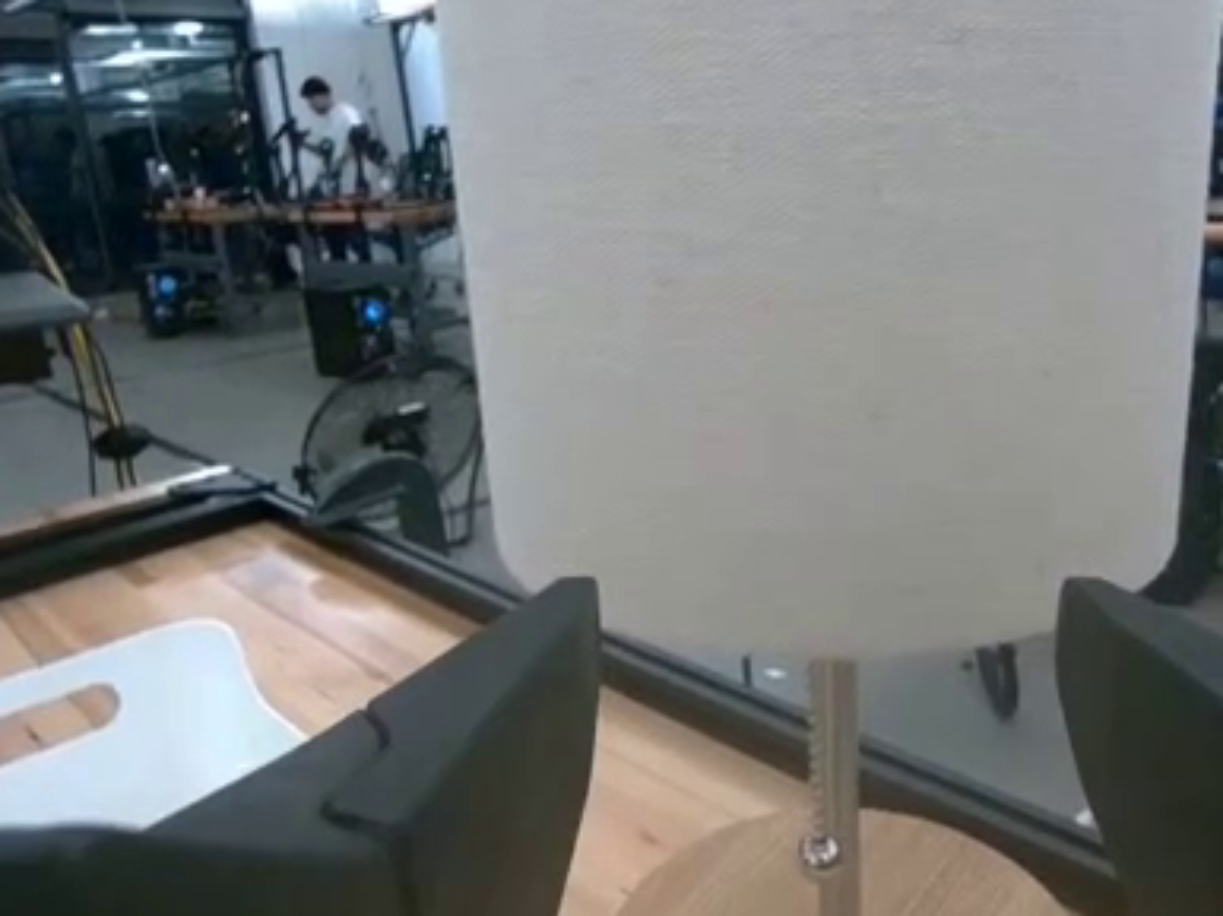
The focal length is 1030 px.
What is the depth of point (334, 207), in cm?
429.3
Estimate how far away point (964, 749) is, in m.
1.73
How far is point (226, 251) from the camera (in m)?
4.62
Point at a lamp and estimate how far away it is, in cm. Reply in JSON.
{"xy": [834, 87], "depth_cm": 17.1}
